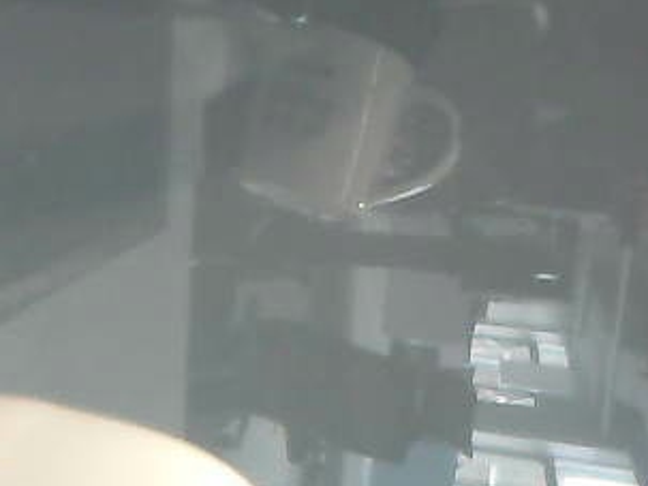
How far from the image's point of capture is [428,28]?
1.023 feet

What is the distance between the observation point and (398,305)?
1.113 ft

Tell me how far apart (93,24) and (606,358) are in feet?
0.686

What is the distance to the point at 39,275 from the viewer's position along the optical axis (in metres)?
0.360

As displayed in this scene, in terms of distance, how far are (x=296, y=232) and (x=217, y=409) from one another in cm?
7.6

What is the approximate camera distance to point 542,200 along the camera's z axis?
32.0cm

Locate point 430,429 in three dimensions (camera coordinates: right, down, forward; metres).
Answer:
(0.039, 0.067, 0.350)

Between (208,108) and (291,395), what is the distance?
108 mm

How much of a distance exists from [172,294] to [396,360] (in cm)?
8.4

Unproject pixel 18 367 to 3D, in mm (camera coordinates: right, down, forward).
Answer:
(-114, 46, 371)

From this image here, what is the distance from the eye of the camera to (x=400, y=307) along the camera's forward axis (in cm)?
33.9

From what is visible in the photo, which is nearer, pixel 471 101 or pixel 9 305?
pixel 471 101

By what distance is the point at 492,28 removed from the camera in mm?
308

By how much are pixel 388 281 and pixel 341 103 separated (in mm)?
64

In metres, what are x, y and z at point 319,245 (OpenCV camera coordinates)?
(-0.001, 0.001, 0.338)

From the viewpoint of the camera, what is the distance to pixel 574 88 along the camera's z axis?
30.9 cm

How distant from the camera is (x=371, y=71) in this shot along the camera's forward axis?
318 mm

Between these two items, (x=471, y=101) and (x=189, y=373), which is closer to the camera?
(x=471, y=101)

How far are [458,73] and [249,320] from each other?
0.115 meters

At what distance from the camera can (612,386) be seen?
33.5 centimetres
